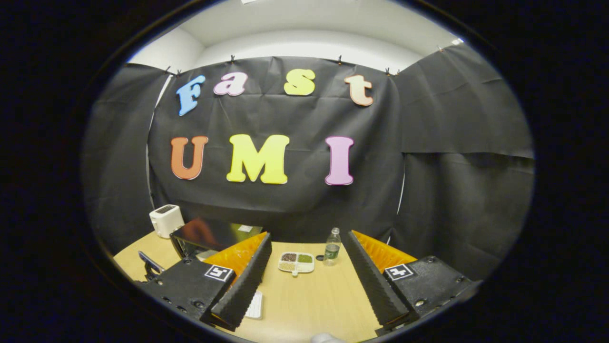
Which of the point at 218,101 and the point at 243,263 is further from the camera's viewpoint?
the point at 218,101

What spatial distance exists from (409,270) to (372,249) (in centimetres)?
4.8

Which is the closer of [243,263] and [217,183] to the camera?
[243,263]

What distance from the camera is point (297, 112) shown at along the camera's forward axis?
0.784 m

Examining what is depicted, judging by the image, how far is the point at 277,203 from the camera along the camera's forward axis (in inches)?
31.03

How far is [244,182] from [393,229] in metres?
0.984

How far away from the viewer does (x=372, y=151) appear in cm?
82.6

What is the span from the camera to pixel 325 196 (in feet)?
2.637

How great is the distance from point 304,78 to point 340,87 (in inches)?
9.33

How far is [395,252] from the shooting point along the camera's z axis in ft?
0.281

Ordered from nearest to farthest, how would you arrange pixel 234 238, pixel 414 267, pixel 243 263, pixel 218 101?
pixel 414 267 < pixel 243 263 < pixel 234 238 < pixel 218 101

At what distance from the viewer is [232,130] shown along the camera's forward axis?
75.8cm

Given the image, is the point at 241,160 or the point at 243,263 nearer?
the point at 243,263

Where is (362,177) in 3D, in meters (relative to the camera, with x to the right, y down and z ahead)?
(0.327, 0.021, 0.826)

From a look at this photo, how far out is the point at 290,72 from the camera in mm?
765

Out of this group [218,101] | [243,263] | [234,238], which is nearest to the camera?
[243,263]

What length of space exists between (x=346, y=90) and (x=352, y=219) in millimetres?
889

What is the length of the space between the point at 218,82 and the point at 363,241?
1178 millimetres

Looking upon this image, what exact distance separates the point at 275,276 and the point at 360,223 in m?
0.584

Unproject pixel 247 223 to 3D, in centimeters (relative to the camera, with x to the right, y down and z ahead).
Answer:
(-33.0, 31.4, 77.7)

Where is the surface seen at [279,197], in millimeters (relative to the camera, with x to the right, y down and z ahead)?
(-137, 136, 788)

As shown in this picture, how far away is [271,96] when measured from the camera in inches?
30.17

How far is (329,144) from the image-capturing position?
0.786 meters
